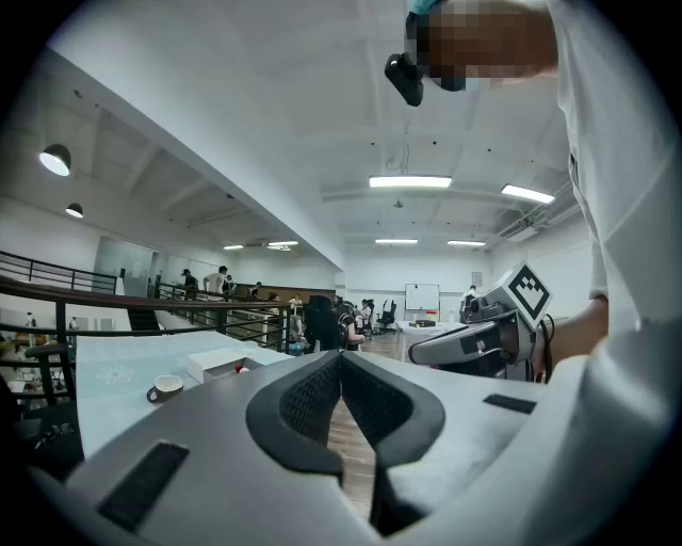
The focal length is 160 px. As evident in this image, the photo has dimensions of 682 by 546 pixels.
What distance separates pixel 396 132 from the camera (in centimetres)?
204.5

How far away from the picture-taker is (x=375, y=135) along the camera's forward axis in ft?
7.110

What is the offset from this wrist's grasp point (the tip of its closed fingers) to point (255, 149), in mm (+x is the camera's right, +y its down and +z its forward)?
(-1047, -1557, 1438)

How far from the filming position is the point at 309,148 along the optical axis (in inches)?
98.03

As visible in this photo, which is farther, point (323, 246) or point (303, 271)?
point (303, 271)

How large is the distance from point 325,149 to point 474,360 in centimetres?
337.2

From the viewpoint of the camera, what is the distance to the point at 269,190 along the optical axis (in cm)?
191.6

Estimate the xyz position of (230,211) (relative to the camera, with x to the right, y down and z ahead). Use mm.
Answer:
(-3398, -1898, 4260)

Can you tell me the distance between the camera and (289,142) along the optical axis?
2.139 m

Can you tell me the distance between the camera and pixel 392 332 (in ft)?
18.054

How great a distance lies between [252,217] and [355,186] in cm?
335.8

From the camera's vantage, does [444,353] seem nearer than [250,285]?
Yes

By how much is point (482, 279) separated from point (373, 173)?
5721 millimetres

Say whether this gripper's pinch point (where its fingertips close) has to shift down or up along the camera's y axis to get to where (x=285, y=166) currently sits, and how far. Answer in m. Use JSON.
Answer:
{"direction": "up", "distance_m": 1.716}

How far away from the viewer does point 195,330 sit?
1065 millimetres

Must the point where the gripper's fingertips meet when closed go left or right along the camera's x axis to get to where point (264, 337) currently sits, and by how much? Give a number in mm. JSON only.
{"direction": "left", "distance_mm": 1468}

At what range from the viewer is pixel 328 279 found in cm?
592.7

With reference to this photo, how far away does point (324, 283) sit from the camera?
5.927 metres

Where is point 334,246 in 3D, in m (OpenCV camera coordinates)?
(-0.191, -0.780, 4.782)

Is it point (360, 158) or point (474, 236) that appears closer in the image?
point (360, 158)

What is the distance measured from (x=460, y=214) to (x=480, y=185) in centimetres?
122.7

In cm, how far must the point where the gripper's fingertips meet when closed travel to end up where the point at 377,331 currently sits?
567.9

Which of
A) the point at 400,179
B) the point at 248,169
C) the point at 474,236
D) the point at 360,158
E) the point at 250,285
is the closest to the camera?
the point at 248,169

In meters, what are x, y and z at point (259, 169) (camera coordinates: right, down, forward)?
(-1.009, -1.298, 1.685)

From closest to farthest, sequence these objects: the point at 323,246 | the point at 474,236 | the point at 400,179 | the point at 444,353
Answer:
the point at 444,353 < the point at 400,179 < the point at 323,246 < the point at 474,236

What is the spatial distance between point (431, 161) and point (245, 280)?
717.9 cm

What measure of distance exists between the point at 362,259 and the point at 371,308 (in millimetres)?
2048
